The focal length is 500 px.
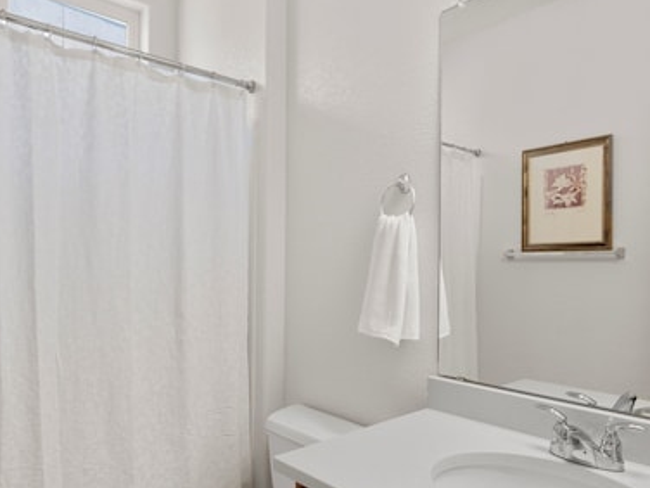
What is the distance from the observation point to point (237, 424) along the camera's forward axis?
1.84 metres

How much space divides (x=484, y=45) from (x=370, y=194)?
542mm

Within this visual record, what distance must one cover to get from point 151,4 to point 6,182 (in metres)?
1.37

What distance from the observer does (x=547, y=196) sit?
1.23 meters

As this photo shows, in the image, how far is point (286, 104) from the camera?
1958 millimetres

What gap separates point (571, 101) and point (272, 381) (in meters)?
1.38

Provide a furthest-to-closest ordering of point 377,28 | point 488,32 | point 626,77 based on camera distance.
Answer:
point 377,28 > point 488,32 > point 626,77

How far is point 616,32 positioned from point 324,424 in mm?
1353

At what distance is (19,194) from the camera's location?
1447 mm

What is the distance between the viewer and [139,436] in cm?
162

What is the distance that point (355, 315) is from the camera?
1.68 meters

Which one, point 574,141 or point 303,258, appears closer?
point 574,141

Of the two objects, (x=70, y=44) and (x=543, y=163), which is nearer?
(x=543, y=163)

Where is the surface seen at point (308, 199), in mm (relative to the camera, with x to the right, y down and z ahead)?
(-60, -161, 1864)

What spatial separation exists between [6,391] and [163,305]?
506 mm

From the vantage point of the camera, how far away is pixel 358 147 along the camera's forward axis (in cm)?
168

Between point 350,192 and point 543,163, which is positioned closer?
point 543,163

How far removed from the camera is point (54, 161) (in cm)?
149

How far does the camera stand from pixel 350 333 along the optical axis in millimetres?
1687

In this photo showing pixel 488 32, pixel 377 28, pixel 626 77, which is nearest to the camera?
pixel 626 77

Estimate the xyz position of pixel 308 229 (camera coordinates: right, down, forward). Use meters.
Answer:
(-0.06, -0.05, 1.86)

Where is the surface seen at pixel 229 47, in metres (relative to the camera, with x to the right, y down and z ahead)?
(-0.39, -0.81, 2.10)

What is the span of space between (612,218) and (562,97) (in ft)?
1.04
